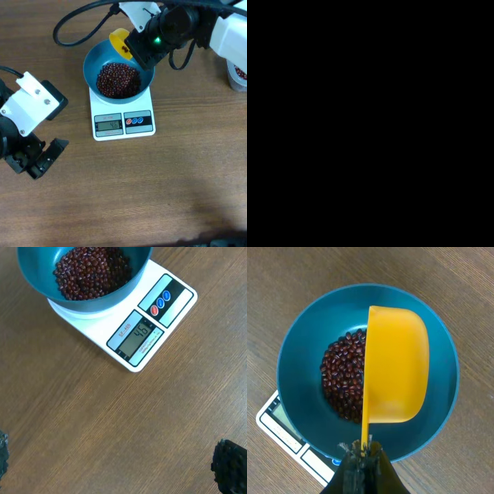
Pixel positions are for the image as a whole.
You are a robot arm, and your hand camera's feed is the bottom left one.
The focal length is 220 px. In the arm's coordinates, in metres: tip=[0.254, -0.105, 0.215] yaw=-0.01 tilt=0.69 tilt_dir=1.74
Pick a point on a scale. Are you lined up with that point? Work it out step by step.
Scale: pixel (177, 305)
Where the gripper would land if lowered vertically: (137, 430)
Gap right in the image ≈ 0.061 m
Gap up in the image ≈ 0.178 m
Image right, in the arm's axes = (cos(yaw), sin(yaw)) = (cos(-0.01), sin(-0.01)) = (1.000, -0.010)
Image up, in the arm's axes = (-sin(yaw), cos(yaw)) = (0.010, 1.000)
Move = gap right * image right + gap up * image up = 0.061 * (1.000, -0.010) + 0.178 * (0.010, 1.000) = (0.063, 0.177) m
Target = tip + move = (0.254, -0.105) + (0.063, 0.177) = (0.317, 0.072) m
Distance to move = sqrt(0.063^2 + 0.177^2) = 0.188 m
Lined up (within 0.02 m)? 0.188 >= 0.02, so no
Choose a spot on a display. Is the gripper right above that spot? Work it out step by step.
Display: pixel (136, 336)
Where the gripper would land if lowered vertically: (137, 430)
Gap right in the image ≈ 0.001 m
Gap up in the image ≈ 0.131 m
Image right, in the arm's axes = (cos(yaw), sin(yaw)) = (cos(-0.01), sin(-0.01)) = (1.000, -0.010)
Image up, in the arm's axes = (-sin(yaw), cos(yaw)) = (0.010, 1.000)
Move = gap right * image right + gap up * image up = 0.001 * (1.000, -0.010) + 0.131 * (0.010, 1.000) = (0.002, 0.131) m
Target = tip + move = (0.254, -0.105) + (0.002, 0.131) = (0.256, 0.026) m
Distance to move = sqrt(0.002^2 + 0.131^2) = 0.131 m
Lined up (within 0.02 m)? 0.131 >= 0.02, so no
